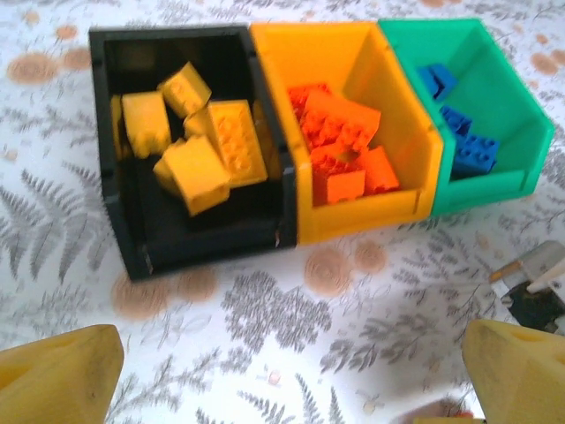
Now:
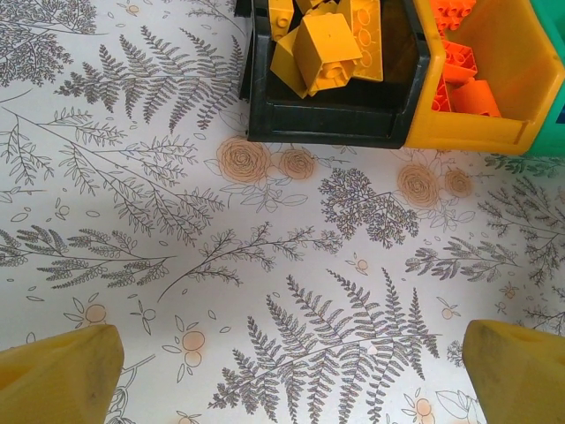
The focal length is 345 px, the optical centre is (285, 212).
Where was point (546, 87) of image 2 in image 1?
[428, 159]
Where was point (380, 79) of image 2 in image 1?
[264, 177]
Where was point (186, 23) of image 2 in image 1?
[69, 155]
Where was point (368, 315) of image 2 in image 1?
out of view
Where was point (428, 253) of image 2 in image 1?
[344, 345]
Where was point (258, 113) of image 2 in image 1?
[132, 261]
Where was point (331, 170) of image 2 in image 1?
[233, 279]
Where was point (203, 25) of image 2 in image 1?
[87, 152]
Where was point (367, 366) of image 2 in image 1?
out of view
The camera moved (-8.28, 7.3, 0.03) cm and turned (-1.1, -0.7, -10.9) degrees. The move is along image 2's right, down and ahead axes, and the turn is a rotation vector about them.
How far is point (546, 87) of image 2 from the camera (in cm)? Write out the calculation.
In image 1: (428, 159)
Lens distortion: small
With the camera's turn undone = (428, 159) rotated by (1.1, 0.7, 10.9) degrees = (441, 181)
Shift in x = 441 - 546 = -105 px
Pixels from centre = 441 - 285 = 156 px
Depth = (focal length · move right - pixels from centre · move ahead) / shift = (345 · (-8.28) - 156 · 0.03) / (-105) = (-2856.6 - 4.68) / (-105) = -2861.28 / (-105) = 27.3 cm
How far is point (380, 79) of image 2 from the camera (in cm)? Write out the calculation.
In image 1: (264, 177)
Lens distortion: small
With the camera's turn undone = (264, 177) rotated by (1.1, 0.7, 10.9) degrees = (276, 167)
Shift in x = 276 - 380 = -104 px
Pixels from centre = 276 - 285 = -9 px
Depth = (focal length · move right - pixels from centre · move ahead) / shift = (345 · (-8.28) - (-9) · 0.03) / (-104) = (-2856.6 - (-0.27)) / (-104) = -2856.33 / (-104) = 27.5 cm
